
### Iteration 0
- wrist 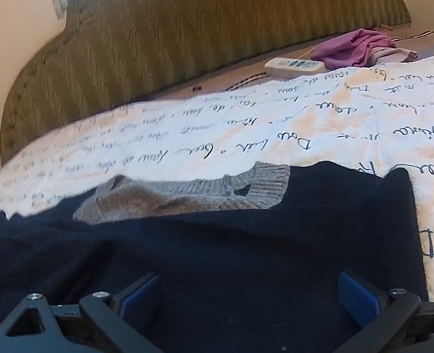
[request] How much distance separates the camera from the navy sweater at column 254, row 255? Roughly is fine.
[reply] ~16 cm
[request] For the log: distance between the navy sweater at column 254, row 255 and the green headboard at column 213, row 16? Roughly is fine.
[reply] ~102 cm
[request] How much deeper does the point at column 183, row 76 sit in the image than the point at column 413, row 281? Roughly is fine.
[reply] ~90 cm

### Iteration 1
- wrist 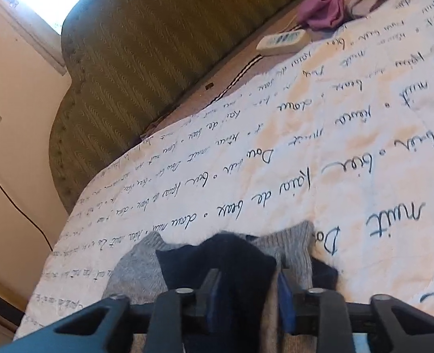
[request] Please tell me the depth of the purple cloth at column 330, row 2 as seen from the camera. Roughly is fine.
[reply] ~61 cm
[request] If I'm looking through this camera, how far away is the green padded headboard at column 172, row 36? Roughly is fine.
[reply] ~101 cm
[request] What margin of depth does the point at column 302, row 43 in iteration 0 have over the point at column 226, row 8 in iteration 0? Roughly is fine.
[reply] ~17 cm
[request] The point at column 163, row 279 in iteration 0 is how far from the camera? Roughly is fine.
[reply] ~16 cm
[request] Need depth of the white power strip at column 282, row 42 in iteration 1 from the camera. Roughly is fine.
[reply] ~69 cm
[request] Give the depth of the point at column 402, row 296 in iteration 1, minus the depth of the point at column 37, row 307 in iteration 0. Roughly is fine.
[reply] 6 cm
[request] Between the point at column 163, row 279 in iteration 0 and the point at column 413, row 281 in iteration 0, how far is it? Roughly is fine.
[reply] ~13 cm
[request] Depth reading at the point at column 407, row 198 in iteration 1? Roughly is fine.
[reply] ~17 cm
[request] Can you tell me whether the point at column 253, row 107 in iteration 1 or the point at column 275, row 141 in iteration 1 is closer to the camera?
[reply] The point at column 275, row 141 in iteration 1
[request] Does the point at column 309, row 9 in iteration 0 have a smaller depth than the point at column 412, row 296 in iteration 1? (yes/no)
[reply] No
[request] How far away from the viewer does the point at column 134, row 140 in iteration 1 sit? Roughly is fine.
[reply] ~107 cm
